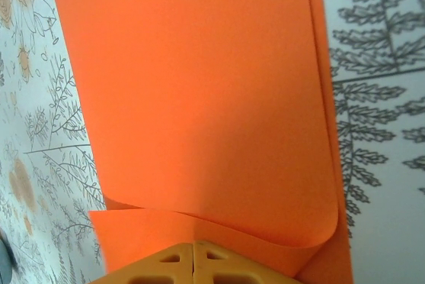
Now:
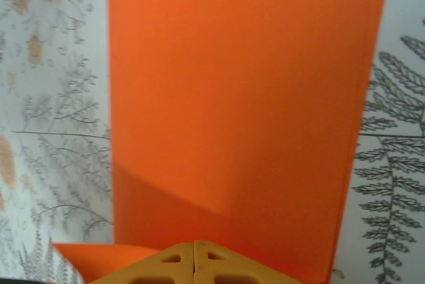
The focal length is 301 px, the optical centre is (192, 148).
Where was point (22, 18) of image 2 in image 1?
[10, 33]
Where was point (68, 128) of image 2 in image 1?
[63, 140]
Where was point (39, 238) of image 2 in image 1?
[62, 261]
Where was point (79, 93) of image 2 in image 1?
[65, 99]
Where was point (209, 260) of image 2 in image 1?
on the gripper
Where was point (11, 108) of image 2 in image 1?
[18, 129]
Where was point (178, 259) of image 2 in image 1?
on the gripper
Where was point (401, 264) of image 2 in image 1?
out of view
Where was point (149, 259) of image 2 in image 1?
on the gripper
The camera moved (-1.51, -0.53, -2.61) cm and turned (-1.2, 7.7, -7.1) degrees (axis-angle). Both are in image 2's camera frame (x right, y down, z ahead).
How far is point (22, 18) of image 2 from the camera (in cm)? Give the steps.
Match in image 1: (10, 33)
Lens distortion: small
Corrected for the turn = (10, 33) rotated by (1.2, -7.7, 7.1) degrees = (-34, -12)
Parallax in x = -34 − 22 = -56 px
Pixels from centre = -34 − 192 = -226 px
Depth = (focal length × move right − pixels from centre × move ahead) ÷ parallax = (301 × (-1.51) − (-226) × (-2.61)) ÷ (-56) = (-454.51 − 589.86) ÷ (-56) = -1044.37 ÷ (-56) = 18.6 cm
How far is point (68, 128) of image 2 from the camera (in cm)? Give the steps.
Match in image 1: (63, 140)
Lens distortion: small
Corrected for the turn = (63, 140) rotated by (1.2, -7.7, 7.1) degrees = (14, 113)
Parallax in x = 14 − 68 = -54 px
Pixels from centre = 14 − 192 = -178 px
Depth = (focal length × move right − pixels from centre × move ahead) ÷ parallax = (301 × (-1.51) − (-178) × (-2.61)) ÷ (-54) = (-454.51 − 464.58) ÷ (-54) = -919.09 ÷ (-54) = 17.0 cm
